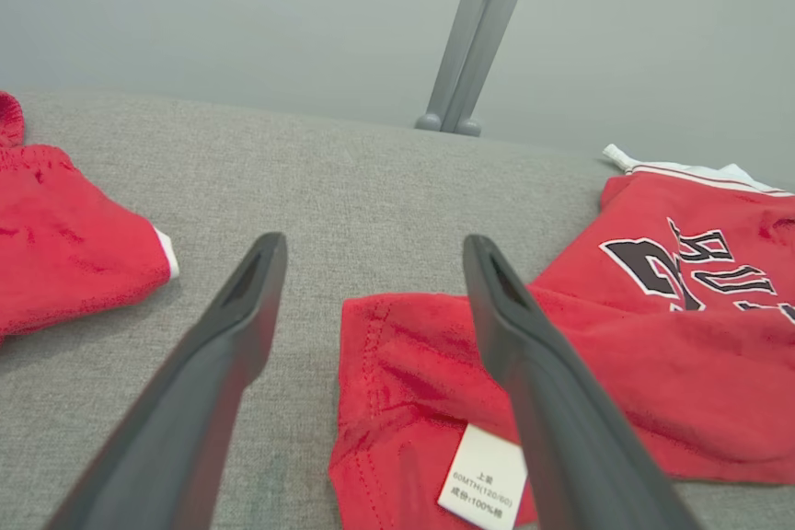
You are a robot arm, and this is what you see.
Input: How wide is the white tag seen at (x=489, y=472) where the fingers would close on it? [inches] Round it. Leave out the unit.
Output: 1
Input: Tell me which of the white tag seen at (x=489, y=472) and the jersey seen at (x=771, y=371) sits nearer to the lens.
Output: white tag
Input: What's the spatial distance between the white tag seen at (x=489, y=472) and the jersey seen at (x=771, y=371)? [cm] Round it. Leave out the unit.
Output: 16
